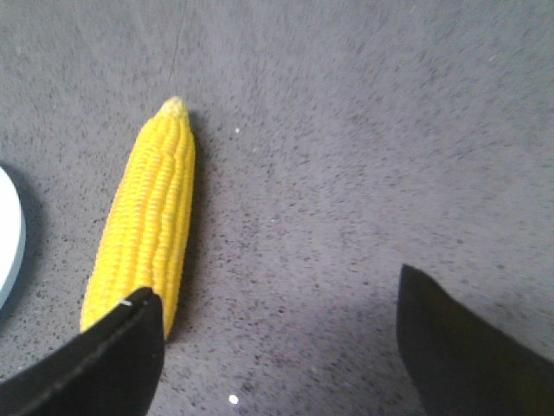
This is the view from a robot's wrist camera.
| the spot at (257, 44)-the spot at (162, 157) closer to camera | The spot at (162, 157) |
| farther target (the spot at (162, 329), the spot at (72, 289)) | The spot at (72, 289) |
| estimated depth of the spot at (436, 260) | 274 millimeters |
